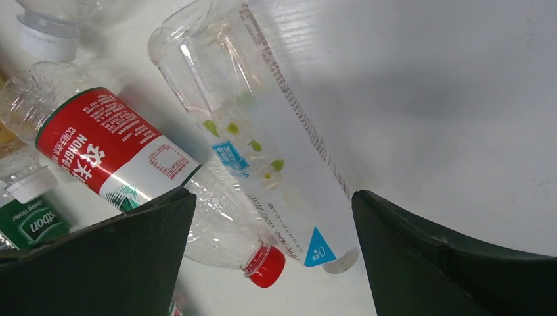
**Question:** Can you tell me the distance from the gripper's fingers to the bottle at (211, 56) in inches? Reply in plain English.
**Answer:** My estimate: 3.0 inches.

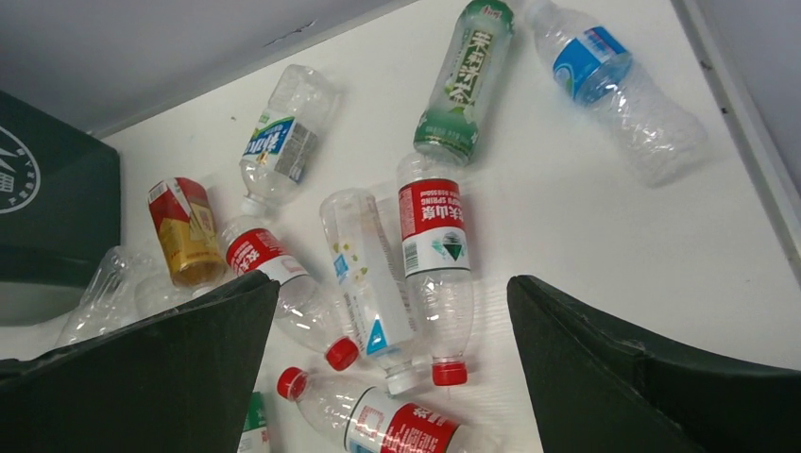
**Question:** Can you tell me the distance from the gripper's fingers to the green-capped bottle at (449, 126) in inches? Reply in plain English.
**Answer:** My estimate: 11.2 inches.

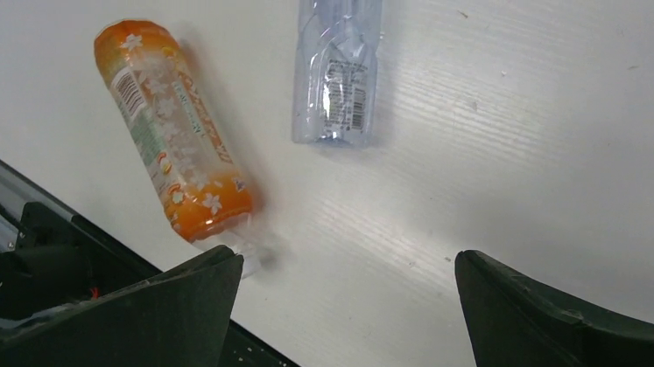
**Question:** Can you tell me the distance from the gripper's fingers to the orange bottle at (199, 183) in inches? Reply in plain English.
**Answer:** My estimate: 6.6 inches.

